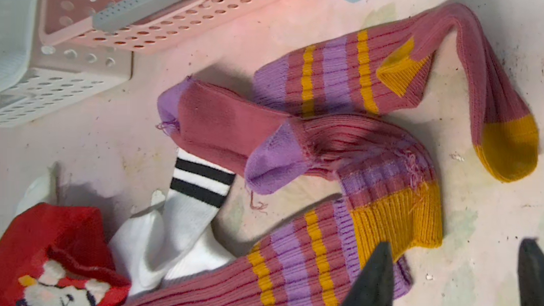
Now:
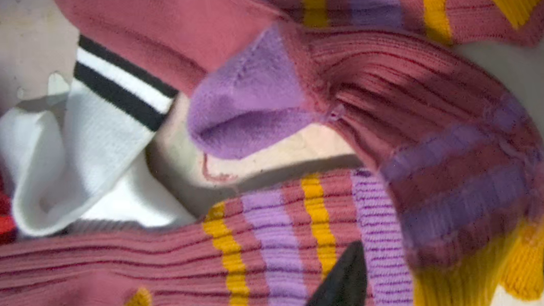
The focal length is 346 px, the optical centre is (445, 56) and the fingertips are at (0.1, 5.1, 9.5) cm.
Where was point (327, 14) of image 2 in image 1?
[314, 113]
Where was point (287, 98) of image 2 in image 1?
[293, 152]
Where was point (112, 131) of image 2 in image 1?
[194, 213]
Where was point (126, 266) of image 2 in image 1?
[197, 303]
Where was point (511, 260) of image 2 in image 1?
[414, 219]
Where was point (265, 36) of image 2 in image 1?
[282, 125]
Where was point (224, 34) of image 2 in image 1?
[261, 133]
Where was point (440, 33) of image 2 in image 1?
[373, 111]
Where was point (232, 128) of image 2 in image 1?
[266, 176]
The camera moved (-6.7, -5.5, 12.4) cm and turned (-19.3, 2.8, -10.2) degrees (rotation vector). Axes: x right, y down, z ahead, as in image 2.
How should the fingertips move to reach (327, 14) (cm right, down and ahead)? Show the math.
Match in image 1: (314, 113)
Lens distortion: small, but non-square pixels can throw off triangulation
Depth by eye ≈ 15.0 cm
Right of the camera = (x - centre x) × depth / focal length = (327 - 445) × 15.0 / 346 = -5.1 cm
Down from the camera = (y - centre y) × depth / focal length = (14 - 56) × 15.0 / 346 = -1.8 cm
Offset = (right, down, depth) - fingertips = (-5.1, -1.8, 15.0) - (0.1, 5.1, 9.5) = (-5.2, -6.9, 5.5) cm
Is that point where the fingertips would close? no
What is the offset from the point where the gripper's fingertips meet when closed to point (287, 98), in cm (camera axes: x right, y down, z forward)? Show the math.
Match in image 1: (293, 152)
Lens distortion: small, but non-square pixels can throw off triangulation
Depth by eye ≈ 12.8 cm
Right of the camera = (x - centre x) × depth / focal length = (287 - 445) × 12.8 / 346 = -5.8 cm
Down from the camera = (y - centre y) × depth / focal length = (98 - 56) × 12.8 / 346 = 1.6 cm
Offset = (right, down, depth) - fingertips = (-5.8, 1.6, 12.8) - (0.1, 5.1, 9.5) = (-5.9, -3.5, 3.3) cm
Is that point where the fingertips would close? no
